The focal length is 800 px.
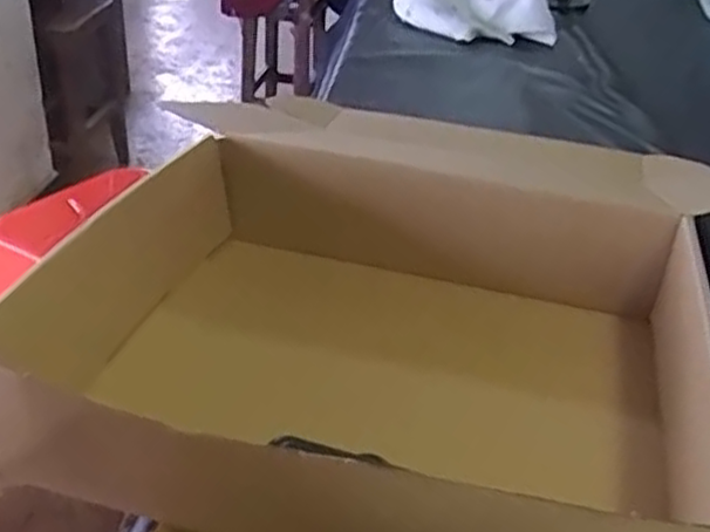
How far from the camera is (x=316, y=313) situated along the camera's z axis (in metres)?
0.52

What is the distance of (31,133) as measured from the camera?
1.95m

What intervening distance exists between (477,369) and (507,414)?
1.31 inches

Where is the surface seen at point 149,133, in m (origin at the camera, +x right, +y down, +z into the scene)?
(-0.679, -0.439, 2.615)

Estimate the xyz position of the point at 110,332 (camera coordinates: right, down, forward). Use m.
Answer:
(-0.212, 0.057, 0.690)

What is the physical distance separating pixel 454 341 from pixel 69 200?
84.2 centimetres

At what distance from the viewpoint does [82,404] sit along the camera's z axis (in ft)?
1.07

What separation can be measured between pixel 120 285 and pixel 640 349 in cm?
41.8

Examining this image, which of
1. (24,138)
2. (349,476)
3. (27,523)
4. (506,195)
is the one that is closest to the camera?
(349,476)

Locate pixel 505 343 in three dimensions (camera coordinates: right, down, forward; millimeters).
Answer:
(95, 49, 504)

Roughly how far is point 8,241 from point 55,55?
1.13 meters

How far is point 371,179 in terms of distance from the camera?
22.12 inches

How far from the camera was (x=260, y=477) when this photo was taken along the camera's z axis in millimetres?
315

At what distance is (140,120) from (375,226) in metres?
2.29

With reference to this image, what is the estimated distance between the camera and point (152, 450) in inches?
12.91

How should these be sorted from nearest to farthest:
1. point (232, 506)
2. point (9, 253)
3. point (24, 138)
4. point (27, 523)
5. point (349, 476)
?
point (349, 476) < point (232, 506) < point (27, 523) < point (9, 253) < point (24, 138)

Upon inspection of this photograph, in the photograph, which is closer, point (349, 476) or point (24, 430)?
point (349, 476)

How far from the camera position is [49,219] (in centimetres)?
114.9

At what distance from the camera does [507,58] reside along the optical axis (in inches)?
44.01

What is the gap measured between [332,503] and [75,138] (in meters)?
2.05

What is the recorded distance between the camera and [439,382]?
0.47 meters

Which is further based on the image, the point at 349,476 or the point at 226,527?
the point at 226,527
